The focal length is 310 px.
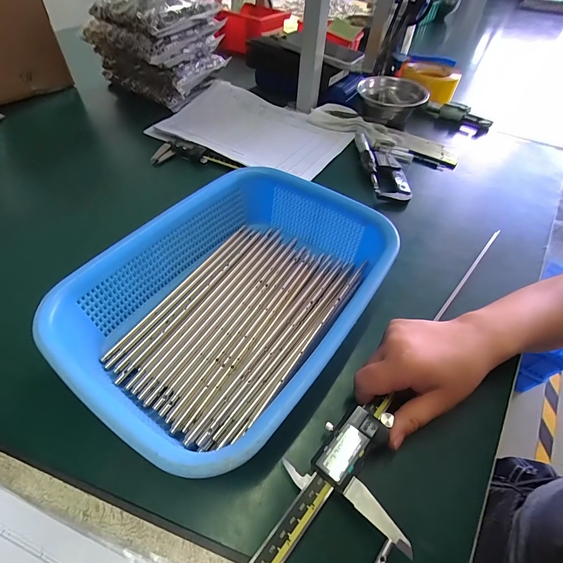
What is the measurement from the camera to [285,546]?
19.1cm

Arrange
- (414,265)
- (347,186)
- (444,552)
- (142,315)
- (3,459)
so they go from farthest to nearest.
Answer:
(347,186)
(414,265)
(142,315)
(3,459)
(444,552)

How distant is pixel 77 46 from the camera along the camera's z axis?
1.945ft

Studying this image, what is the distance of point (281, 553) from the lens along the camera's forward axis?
188 millimetres

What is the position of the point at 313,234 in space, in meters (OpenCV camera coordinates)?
(0.039, -0.055, 0.380)

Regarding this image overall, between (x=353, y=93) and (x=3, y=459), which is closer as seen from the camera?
(x=3, y=459)

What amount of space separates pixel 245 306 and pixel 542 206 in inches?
17.69

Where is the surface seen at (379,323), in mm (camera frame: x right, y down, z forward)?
(102, 45, 326)

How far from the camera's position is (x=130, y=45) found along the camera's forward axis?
1.763ft

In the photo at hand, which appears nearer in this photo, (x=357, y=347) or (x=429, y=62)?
(x=357, y=347)

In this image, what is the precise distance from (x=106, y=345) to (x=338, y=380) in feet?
0.72

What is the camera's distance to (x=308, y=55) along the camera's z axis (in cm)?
53.9

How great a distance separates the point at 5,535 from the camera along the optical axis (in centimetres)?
19.2

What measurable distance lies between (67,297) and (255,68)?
1.973 feet

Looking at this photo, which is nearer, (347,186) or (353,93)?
(347,186)

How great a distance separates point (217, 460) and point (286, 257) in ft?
0.76

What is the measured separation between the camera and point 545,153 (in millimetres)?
552

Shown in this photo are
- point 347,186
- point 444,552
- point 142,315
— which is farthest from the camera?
point 347,186

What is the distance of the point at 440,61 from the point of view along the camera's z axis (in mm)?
655

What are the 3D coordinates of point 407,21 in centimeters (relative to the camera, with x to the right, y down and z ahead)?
(24.4, -50.2, 64.4)

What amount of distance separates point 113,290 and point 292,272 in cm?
17.8

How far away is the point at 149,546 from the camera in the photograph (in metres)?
0.20

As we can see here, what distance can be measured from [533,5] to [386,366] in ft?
5.24
